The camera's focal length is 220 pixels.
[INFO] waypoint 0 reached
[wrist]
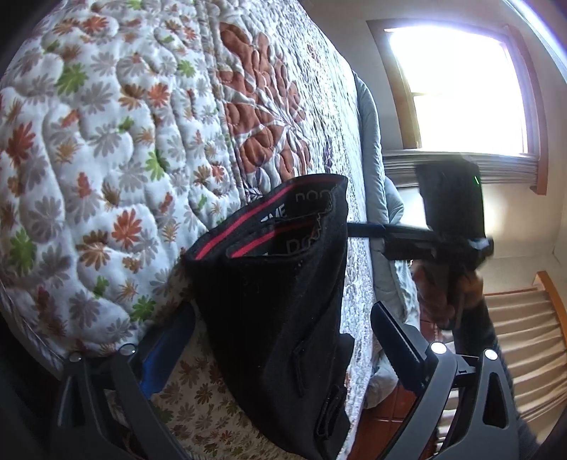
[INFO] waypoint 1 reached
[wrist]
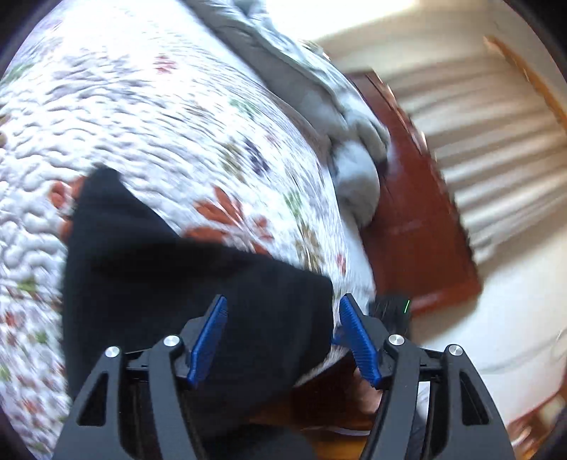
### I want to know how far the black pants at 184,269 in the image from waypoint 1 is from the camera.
17.7 centimetres.

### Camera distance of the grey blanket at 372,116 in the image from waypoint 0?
112.7 centimetres.

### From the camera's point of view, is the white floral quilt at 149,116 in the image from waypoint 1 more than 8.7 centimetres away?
Yes.

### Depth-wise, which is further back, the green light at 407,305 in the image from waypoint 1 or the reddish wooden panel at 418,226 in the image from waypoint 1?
The reddish wooden panel.

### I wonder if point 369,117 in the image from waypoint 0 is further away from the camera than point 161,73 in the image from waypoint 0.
Yes.

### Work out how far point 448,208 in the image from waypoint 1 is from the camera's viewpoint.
93.3 centimetres.

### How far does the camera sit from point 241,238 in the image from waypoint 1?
29.3 centimetres.

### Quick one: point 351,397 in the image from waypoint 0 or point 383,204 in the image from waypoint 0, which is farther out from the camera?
Point 383,204 in the image from waypoint 0.

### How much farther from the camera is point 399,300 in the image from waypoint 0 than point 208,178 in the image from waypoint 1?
72.2 centimetres.

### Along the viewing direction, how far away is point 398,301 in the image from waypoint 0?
99.7 centimetres.

